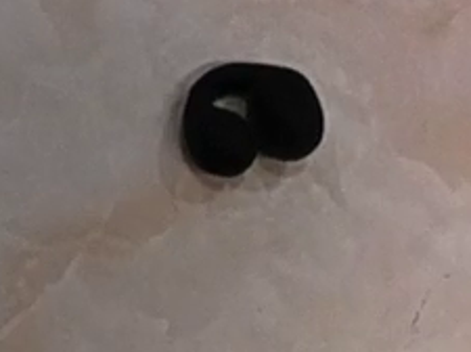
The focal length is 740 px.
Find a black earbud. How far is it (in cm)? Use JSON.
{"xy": [281, 118], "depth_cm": 13.6}
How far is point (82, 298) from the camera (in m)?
0.125
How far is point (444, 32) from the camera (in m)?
0.171
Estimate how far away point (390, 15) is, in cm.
16.7
